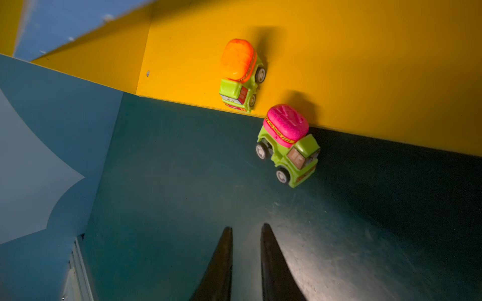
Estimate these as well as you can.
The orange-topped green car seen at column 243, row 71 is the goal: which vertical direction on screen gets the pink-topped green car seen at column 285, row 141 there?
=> up
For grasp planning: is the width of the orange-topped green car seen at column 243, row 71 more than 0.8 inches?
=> yes
